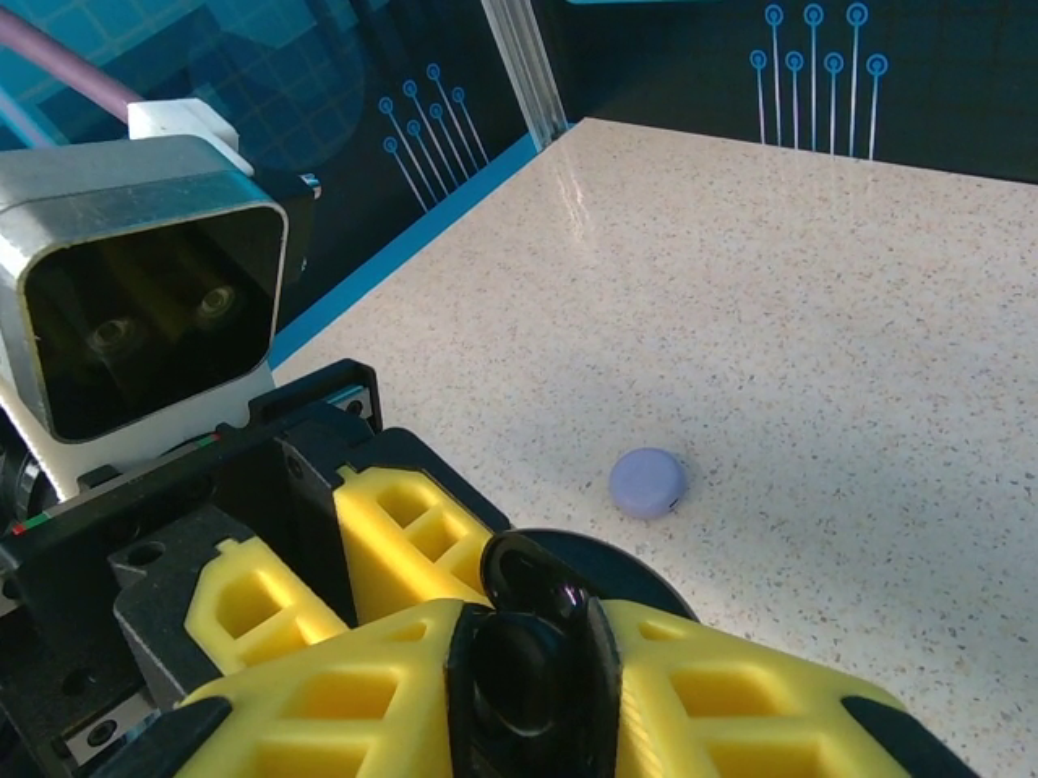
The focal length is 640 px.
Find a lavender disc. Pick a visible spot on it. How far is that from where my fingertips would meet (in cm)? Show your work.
Where the fingertips would meet: at (530, 631), depth ≈ 9.3 cm
Lavender disc: at (647, 483), depth ≈ 41.0 cm
Forward = object depth - fingertip depth = 41.0 - 9.3 = 31.7 cm
Right of the fingertips ≈ 8.0 cm
Down from the fingertips ≈ 2.2 cm
Distance = sqrt(forward^2 + right^2 + down^2) = sqrt(31.7^2 + 8.0^2 + 2.2^2) = 32.8 cm
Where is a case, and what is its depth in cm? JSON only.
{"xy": [625, 571], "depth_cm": 10.5}
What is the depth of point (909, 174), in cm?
54.1
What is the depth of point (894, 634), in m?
0.324
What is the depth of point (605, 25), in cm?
69.9
